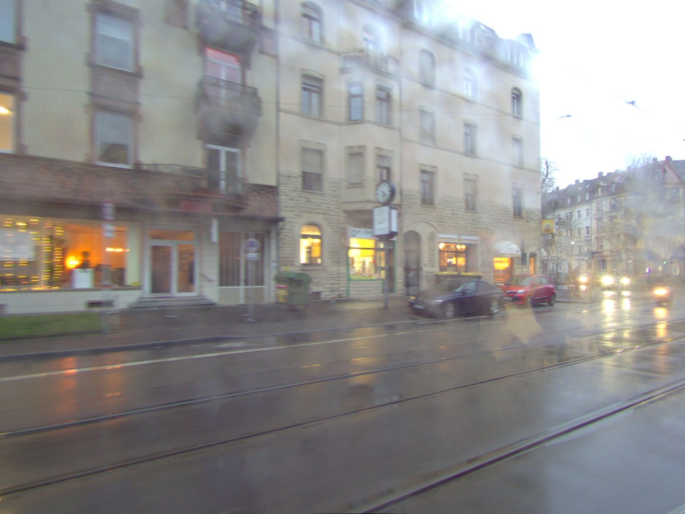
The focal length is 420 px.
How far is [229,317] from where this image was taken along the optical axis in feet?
42.9

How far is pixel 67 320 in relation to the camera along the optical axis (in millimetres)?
10921

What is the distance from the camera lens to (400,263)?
23.2 meters

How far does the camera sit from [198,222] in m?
17.9

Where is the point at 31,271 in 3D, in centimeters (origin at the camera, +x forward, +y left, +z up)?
(1741, 1237, -55)

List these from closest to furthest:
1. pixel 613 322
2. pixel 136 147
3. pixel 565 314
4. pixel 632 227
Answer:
pixel 613 322 → pixel 565 314 → pixel 136 147 → pixel 632 227

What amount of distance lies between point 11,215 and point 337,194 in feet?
41.7

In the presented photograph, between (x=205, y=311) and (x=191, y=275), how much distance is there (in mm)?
5189

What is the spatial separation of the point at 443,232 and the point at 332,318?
526 inches

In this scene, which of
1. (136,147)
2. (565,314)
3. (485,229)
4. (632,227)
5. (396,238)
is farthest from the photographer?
(632,227)

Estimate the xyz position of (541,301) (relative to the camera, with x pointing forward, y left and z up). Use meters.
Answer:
(20.83, -10.08, -2.17)

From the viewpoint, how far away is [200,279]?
17.6 m

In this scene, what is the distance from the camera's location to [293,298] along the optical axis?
628 inches

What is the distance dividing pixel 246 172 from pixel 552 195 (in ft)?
125

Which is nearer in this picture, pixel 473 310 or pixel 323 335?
pixel 473 310

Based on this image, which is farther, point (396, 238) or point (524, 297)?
point (396, 238)

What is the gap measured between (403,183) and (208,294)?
12018mm

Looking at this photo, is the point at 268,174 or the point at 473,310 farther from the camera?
the point at 268,174

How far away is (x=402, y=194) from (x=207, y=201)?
36.2ft

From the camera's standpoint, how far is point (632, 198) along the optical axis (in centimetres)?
4207

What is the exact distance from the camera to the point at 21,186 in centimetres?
1441

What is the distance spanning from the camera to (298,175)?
20.0 meters

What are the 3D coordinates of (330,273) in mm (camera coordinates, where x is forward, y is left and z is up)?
(20796, 589, -793)
